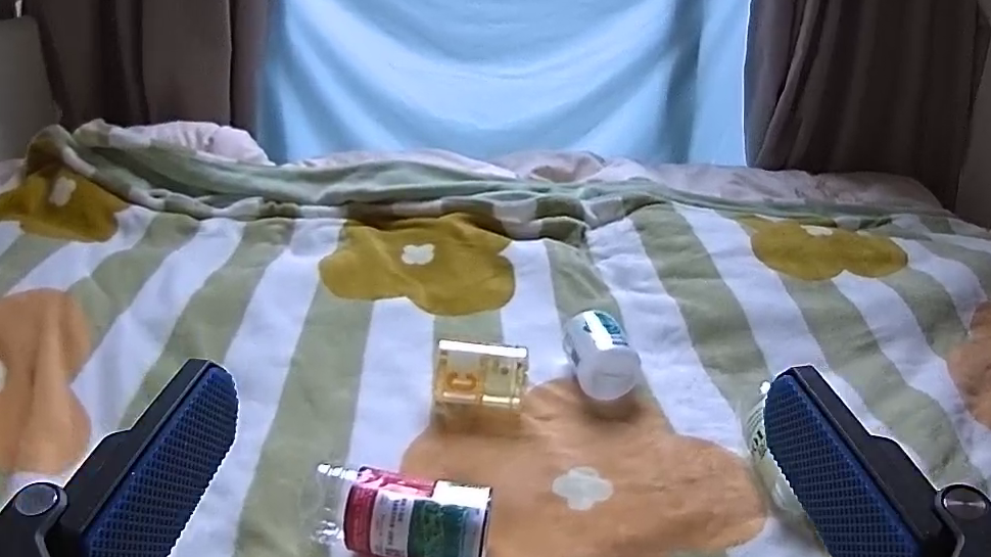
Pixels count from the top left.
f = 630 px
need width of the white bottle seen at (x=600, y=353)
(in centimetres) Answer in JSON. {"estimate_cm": 5.6}
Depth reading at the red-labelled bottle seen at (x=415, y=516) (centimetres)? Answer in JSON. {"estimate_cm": 33.0}
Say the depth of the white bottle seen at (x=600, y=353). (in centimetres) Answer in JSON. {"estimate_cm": 54.1}
